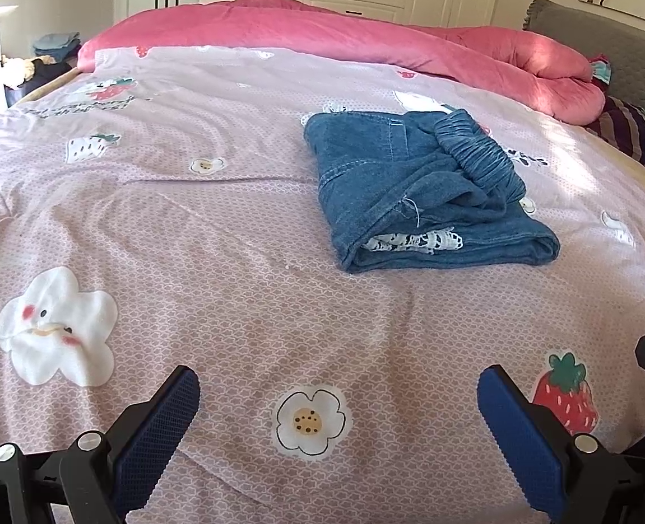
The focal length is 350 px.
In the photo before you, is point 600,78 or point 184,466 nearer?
point 184,466

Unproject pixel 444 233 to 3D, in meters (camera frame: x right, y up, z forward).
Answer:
(0.078, 0.019, 0.211)

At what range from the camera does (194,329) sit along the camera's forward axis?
0.163 metres

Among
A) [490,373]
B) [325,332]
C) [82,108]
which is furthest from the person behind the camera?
[82,108]

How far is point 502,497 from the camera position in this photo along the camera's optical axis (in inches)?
4.80

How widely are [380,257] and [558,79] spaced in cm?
121.0

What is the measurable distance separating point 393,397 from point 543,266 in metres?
0.171

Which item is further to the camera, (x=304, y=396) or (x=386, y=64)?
(x=386, y=64)

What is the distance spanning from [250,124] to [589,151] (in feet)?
1.970

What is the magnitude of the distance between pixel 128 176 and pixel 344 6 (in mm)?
2711

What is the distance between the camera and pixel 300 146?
332 mm

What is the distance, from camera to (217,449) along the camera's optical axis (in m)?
0.129

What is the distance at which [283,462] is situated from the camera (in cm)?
12.9

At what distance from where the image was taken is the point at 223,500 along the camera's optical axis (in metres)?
0.117

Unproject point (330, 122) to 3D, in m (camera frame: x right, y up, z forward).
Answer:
(0.006, 0.113, 0.265)

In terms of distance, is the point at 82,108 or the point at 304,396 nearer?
the point at 304,396

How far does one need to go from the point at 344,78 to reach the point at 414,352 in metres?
0.530

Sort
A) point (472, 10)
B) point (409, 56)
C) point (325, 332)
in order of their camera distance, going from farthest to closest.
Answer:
point (472, 10)
point (409, 56)
point (325, 332)

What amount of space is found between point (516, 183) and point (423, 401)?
0.634 feet

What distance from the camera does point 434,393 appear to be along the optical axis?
152 mm

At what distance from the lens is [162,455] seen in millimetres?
77

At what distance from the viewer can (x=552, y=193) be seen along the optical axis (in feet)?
1.106

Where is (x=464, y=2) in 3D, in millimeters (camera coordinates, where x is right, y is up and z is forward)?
(1146, 2191, 2092)
